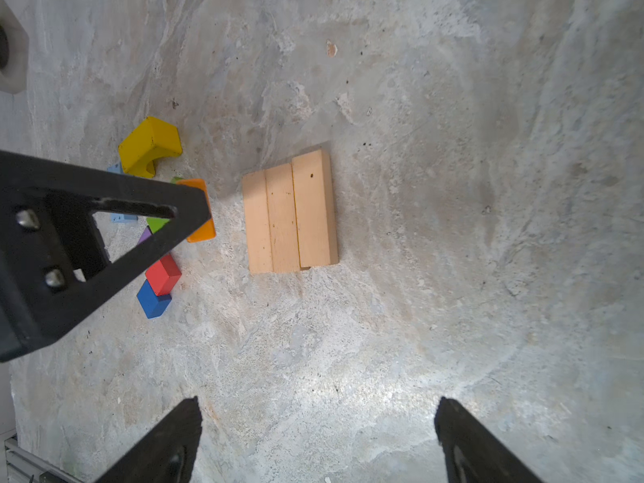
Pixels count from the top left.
In camera coordinates, the surface at 137,58 has a depth of 31.1 centimetres.
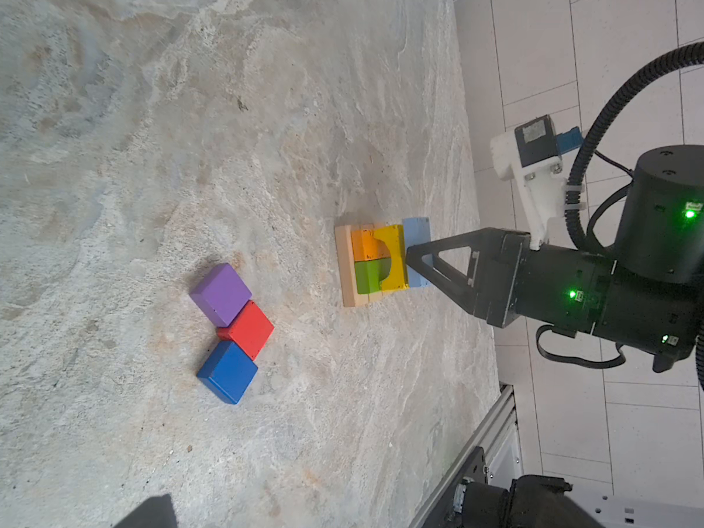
In camera coordinates, the surface at 26,280 has a depth of 19.7 centimetres.
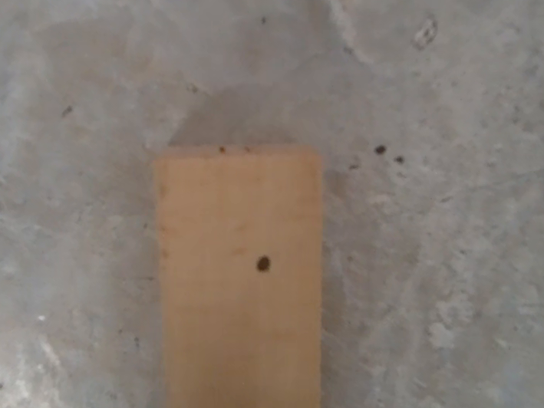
In camera coordinates, the surface at 351,389 has a depth of 10.2 centimetres.
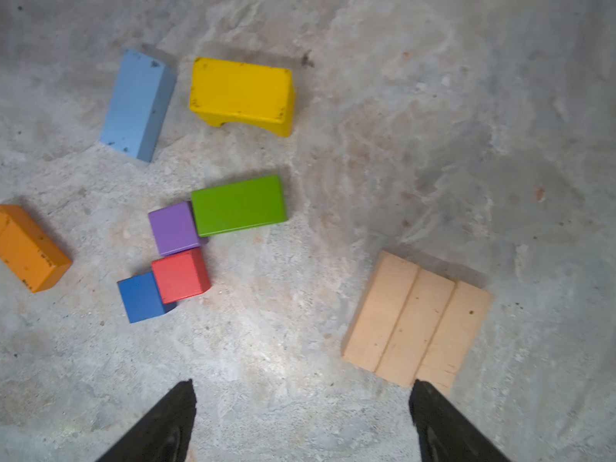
In camera coordinates, the surface at 407,286 has a depth of 17.0 centimetres.
